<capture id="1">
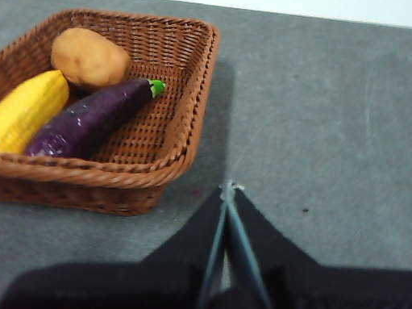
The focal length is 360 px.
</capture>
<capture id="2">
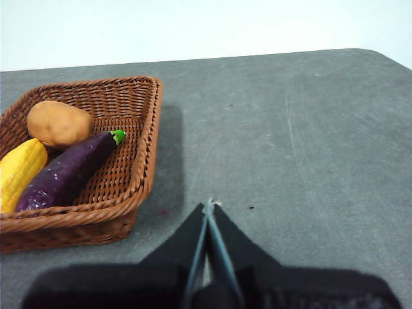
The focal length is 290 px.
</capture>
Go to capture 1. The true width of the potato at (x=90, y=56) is 54 millimetres.
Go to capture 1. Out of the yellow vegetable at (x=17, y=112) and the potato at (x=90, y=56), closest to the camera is the yellow vegetable.
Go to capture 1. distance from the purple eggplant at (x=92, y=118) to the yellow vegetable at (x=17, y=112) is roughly 52 millimetres
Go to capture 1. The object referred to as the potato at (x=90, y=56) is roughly 80 millimetres long.
